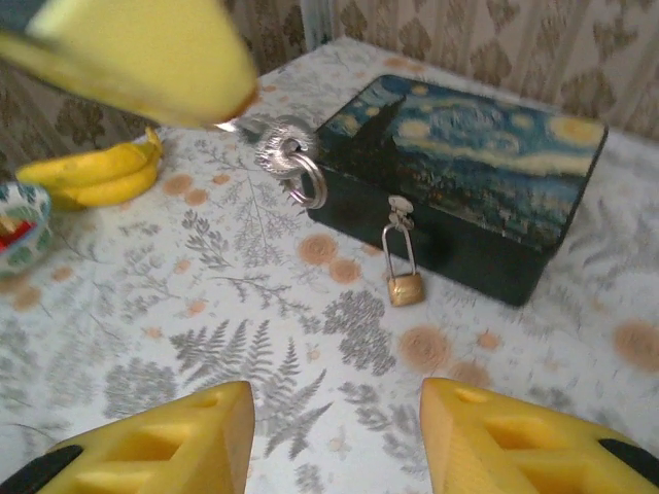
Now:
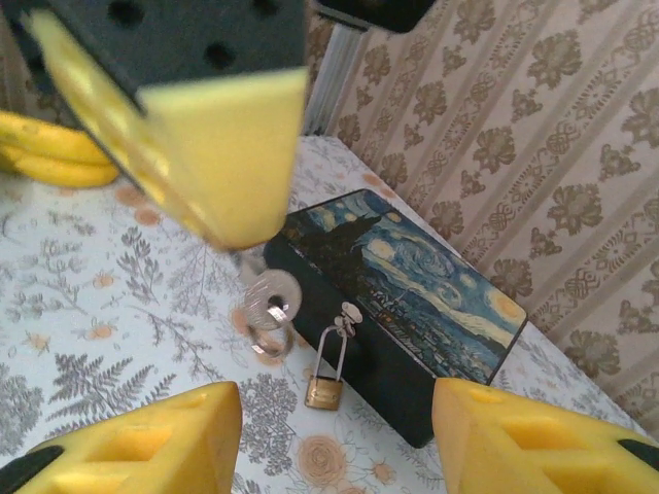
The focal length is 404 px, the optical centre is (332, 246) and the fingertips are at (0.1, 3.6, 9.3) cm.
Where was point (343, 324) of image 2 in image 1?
[398, 219]
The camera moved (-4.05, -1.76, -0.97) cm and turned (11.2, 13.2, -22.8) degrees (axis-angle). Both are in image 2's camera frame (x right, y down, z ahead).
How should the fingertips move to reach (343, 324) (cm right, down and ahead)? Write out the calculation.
In image 1: (398, 219)
Lens distortion: small
Corrected for the turn = (398, 219) rotated by (-11.2, -13.2, 22.8) degrees = (296, 306)
Parallax in x = 296 - 343 = -47 px
Pixels from centre = 296 - 332 = -36 px
Depth = (focal length × move right - pixels from centre × move ahead) / parallax = (404 × (-4.05) - (-36) × (-0.97)) / (-47) = (-1636.2 - 34.92) / (-47) = -1671.12 / (-47) = 35.6 cm
Right of the camera = (x - centre x) × depth / focal length = (343 - 332) × 35.6 / 404 = 1.0 cm
Down from the camera = (y - centre y) × depth / focal length = (324 - 246) × 35.6 / 404 = 6.9 cm
Offset = (right, down, depth) - fingertips = (1.0, 6.9, 35.6) - (0.1, 3.6, 9.3) = (0.9, 3.3, 26.3) cm
Between the fingers? no
